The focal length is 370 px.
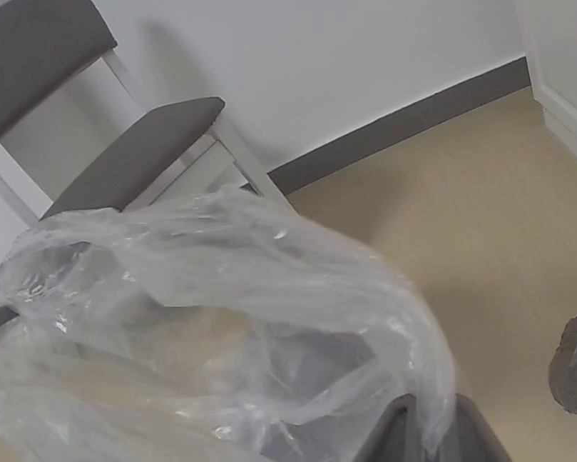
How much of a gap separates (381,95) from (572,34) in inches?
21.62

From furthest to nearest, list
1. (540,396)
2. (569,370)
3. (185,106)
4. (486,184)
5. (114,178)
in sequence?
(486,184) → (185,106) → (114,178) → (540,396) → (569,370)

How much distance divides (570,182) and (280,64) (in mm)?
723

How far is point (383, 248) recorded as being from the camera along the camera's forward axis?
2.502 ft

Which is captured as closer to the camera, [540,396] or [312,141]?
[540,396]

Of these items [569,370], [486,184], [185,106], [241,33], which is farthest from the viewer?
[241,33]

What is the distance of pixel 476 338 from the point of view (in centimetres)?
51.4

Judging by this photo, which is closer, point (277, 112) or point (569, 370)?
point (569, 370)

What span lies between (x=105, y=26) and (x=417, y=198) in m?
0.770

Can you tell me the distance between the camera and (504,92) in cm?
84.5

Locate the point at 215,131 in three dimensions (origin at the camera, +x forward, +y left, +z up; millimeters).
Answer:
(539, 109, 139)

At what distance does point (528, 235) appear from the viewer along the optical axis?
0.559m

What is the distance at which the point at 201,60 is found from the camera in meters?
0.887

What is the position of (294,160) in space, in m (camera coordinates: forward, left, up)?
(1.053, -0.014, 0.198)

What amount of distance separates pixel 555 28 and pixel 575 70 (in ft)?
0.257

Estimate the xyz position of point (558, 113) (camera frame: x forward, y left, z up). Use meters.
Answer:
(0.557, -0.507, 0.232)

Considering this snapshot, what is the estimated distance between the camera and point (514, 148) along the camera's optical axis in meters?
0.711

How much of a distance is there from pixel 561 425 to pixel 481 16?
35.02 inches

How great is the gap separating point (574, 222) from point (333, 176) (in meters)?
0.673

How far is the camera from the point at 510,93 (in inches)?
33.16

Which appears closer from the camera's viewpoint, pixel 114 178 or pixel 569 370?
pixel 569 370

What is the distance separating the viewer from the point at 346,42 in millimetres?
822

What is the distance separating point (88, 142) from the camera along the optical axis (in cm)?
100.2
